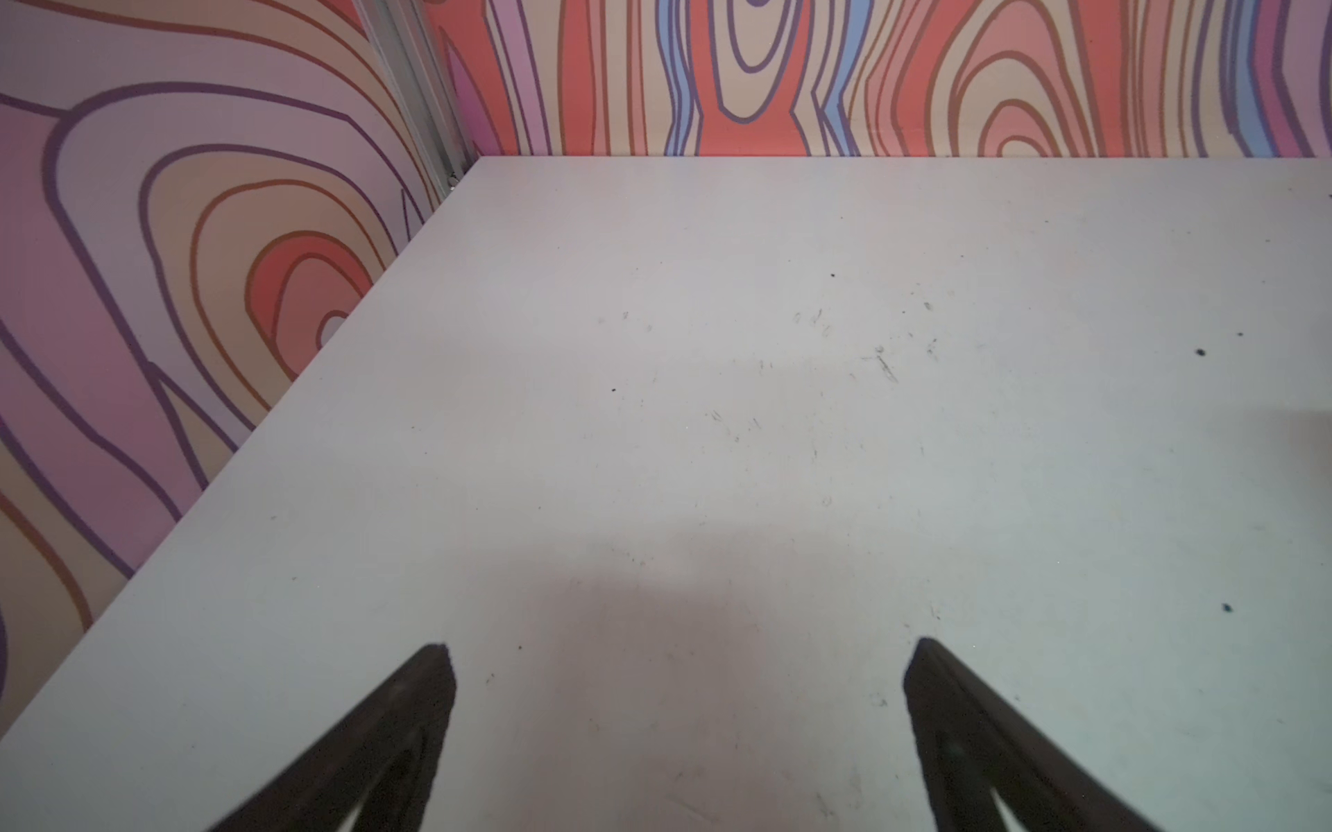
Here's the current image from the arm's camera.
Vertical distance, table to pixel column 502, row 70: 0.05 metres
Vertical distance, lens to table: 0.17 metres
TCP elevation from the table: 0.07 metres
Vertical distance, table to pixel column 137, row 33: 0.12 metres
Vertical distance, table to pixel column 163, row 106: 0.10 metres
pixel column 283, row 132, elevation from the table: 0.06 metres
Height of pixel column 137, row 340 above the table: 0.03 metres
